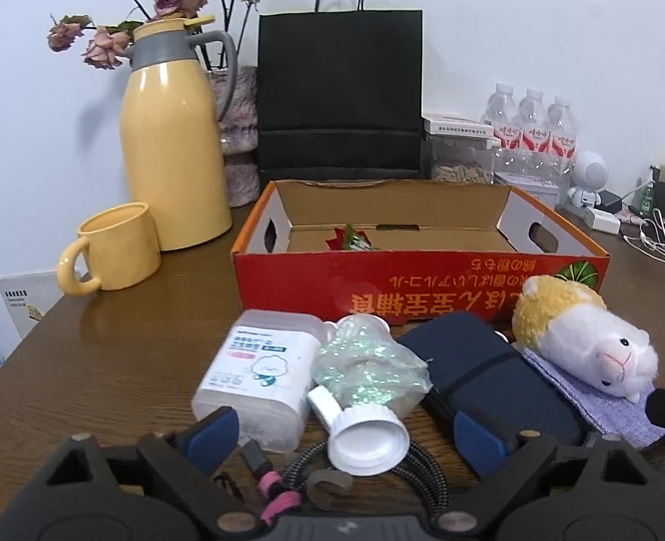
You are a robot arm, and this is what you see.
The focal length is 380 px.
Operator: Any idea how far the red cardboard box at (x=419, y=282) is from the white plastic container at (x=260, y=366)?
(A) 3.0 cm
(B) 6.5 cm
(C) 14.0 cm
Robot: C
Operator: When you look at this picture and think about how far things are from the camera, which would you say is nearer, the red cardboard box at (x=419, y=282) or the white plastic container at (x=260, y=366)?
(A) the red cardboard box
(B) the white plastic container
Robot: B
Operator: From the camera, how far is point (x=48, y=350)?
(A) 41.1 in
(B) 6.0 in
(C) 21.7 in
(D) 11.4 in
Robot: D
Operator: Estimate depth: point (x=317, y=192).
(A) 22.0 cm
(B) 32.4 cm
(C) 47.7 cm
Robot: C
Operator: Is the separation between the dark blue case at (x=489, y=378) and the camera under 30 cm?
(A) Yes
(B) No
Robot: A
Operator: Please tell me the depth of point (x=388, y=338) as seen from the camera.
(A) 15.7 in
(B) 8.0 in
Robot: B
